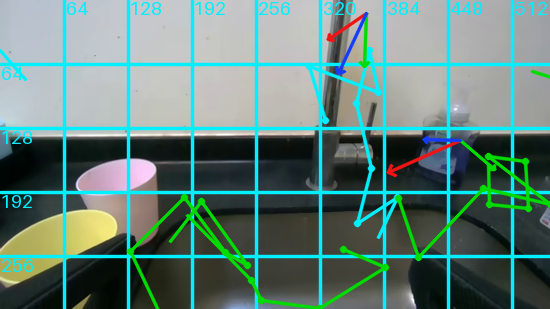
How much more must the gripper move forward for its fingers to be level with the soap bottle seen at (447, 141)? 30.7 centimetres.
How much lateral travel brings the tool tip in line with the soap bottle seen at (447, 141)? Right by 23.5 centimetres.
